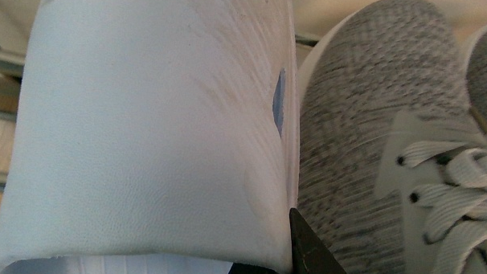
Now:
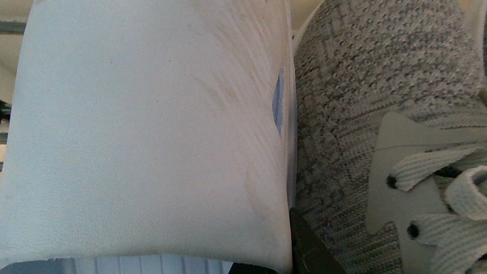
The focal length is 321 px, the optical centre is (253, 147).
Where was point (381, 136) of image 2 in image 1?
[394, 126]
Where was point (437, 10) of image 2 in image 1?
[443, 42]
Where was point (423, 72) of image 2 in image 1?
[430, 85]
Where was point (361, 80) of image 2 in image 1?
[380, 83]
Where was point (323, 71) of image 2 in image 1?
[349, 70]
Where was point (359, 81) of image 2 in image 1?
[379, 83]
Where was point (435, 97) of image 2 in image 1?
[437, 105]
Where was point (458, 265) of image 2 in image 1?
[448, 218]
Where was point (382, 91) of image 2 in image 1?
[397, 93]
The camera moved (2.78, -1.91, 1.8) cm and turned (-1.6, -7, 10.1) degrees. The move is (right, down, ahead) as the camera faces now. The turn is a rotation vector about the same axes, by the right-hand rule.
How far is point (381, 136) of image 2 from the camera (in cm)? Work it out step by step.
In image 1: (394, 126)
Lens distortion: small
Without the rotation = (394, 126) rotated by (1.6, 7, -10.1) degrees = (437, 86)
Parallax in x = 437 - 381 = 56 px
Pixels from centre = 437 - 253 = 184 px
Depth = (focal length * move right - pixels from centre * move ahead) / parallax = (321 * 2.78 - 184 * 1.8) / 56 = (892.38 - 331.2) / 56 = 561.18 / 56 = 10.0 cm
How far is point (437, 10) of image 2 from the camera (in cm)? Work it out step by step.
In image 1: (443, 42)
Lens distortion: small
Without the rotation = (443, 42) rotated by (1.6, 7, -10.1) degrees = (478, -16)
Parallax in x = 478 - 437 = 41 px
Pixels from centre = 478 - 253 = 225 px
Depth = (focal length * move right - pixels from centre * move ahead) / parallax = (321 * 2.78 - 225 * 1.8) / 41 = (892.38 - 405) / 41 = 487.38 / 41 = 11.9 cm
